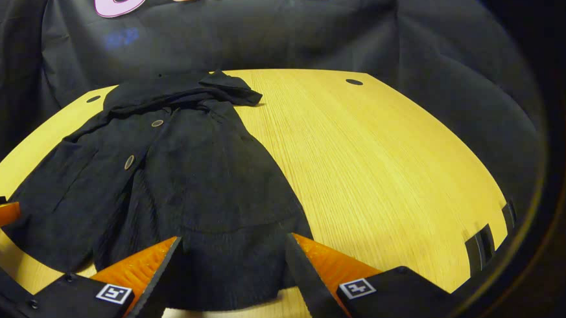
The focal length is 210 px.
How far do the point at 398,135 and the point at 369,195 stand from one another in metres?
0.175

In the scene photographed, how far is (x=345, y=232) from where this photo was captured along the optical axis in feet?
0.593

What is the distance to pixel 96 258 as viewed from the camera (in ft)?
0.362

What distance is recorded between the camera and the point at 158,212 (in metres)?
0.174

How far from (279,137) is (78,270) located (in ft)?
1.013

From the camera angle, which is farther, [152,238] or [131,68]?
[131,68]

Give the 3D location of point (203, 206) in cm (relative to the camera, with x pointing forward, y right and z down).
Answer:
(18.6, -7.2, 5.1)

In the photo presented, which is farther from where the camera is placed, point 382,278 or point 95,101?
point 95,101

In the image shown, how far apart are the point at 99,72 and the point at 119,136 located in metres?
0.700

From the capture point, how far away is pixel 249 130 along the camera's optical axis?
31.7cm

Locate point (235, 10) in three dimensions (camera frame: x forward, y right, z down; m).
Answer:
(0.594, -0.125, -0.617)

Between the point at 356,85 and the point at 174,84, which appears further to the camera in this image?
the point at 356,85

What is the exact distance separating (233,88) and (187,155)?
0.186 metres

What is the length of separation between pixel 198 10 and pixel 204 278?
2.845 feet

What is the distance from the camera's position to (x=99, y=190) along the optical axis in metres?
0.178

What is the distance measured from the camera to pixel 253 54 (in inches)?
28.71

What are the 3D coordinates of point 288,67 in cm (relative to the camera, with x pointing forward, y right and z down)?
(79.6, 4.1, -41.7)

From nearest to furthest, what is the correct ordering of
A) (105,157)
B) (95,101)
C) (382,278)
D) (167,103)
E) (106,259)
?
(382,278) < (106,259) < (105,157) < (167,103) < (95,101)

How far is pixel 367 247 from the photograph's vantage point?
0.167 meters

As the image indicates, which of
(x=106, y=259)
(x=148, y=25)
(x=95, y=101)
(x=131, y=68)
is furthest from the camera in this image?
(x=131, y=68)

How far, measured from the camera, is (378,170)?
10.02 inches

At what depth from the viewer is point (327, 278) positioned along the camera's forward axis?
0.304 ft

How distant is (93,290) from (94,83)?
1.025 m
